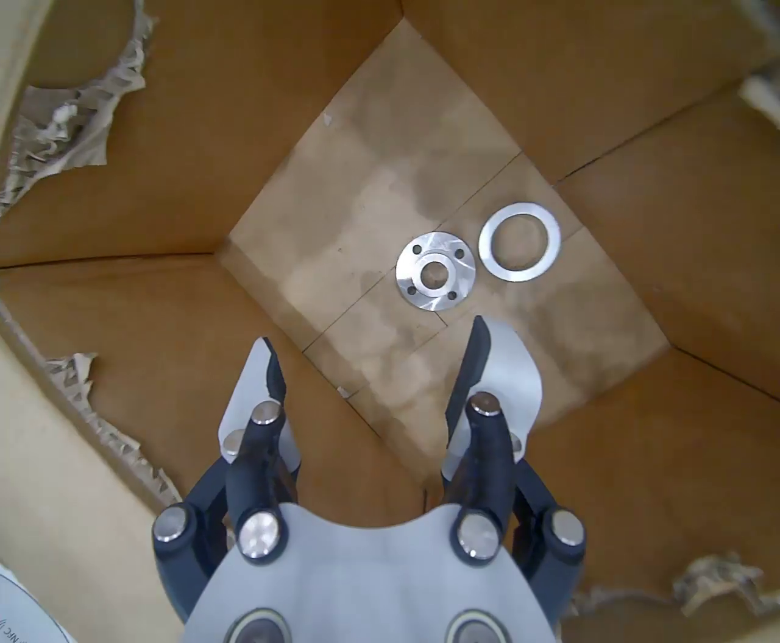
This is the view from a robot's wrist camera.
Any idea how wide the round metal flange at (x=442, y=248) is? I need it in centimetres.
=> 5.8 centimetres, roughly.
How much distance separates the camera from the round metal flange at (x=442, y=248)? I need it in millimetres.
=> Close to 216 millimetres.
